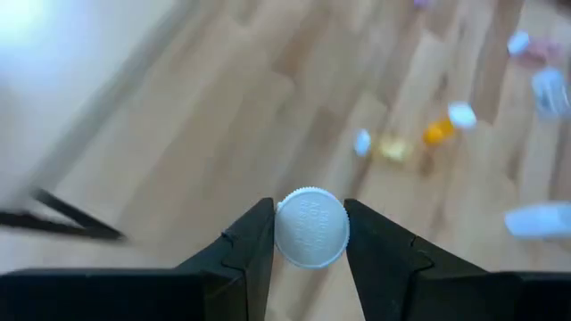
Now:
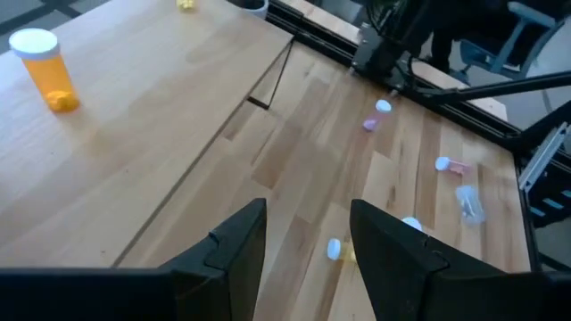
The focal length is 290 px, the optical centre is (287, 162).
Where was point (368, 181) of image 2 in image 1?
[412, 68]
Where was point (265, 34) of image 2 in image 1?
out of view
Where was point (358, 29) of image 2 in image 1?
out of view
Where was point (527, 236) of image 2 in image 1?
out of view
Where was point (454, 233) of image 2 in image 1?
[522, 130]
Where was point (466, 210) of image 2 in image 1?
[543, 103]
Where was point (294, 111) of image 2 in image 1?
out of view
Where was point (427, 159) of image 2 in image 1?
[497, 38]
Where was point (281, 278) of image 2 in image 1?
[302, 173]
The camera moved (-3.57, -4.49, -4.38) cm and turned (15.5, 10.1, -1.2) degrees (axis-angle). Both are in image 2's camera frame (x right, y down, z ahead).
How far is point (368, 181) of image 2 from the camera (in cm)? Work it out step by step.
Match in image 1: (412, 68)
Lens distortion: small
Corrected for the turn = (412, 68) rotated by (-15.5, -10.1, 1.2) degrees = (352, 154)
Parallax in y = 154 - 181 = -27 px
Pixels from centre = 154 - 162 = -8 px
Depth = (focal length · move down - pixels from centre · move ahead) / parallax = (290 · (-4.49) - (-8) · (-4.38)) / (-27) = (-1302.1 - 35.04) / (-27) = -1337.14 / (-27) = 49.5 cm
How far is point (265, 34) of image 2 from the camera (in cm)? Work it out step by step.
Match in image 1: out of view, so can't triangulate
Depth ≈ 38.2 cm
